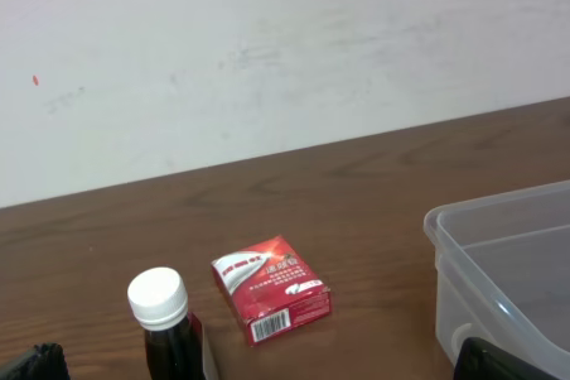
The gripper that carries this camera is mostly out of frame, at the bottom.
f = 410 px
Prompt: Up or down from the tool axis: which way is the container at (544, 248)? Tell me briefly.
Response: Go down.

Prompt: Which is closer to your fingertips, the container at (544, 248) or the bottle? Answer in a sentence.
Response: Relative to the fingertips, the closer of the container at (544, 248) and the bottle is the bottle.

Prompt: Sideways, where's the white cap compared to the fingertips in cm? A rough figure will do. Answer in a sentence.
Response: The lateral move that lines the hand up with the white cap is 5 cm left.

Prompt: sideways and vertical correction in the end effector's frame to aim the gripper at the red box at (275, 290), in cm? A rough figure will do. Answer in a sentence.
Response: It's 2 cm right and 12 cm down in the gripper's frame.

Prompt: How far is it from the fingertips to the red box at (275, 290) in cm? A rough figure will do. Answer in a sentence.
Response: The straight-line distance between the gripper tips and the red box is 22 cm.

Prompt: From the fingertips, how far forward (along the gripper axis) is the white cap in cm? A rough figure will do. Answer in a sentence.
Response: Counting only the direction the gripper points, the white cap is ahead of the jaw tips by 11 cm.

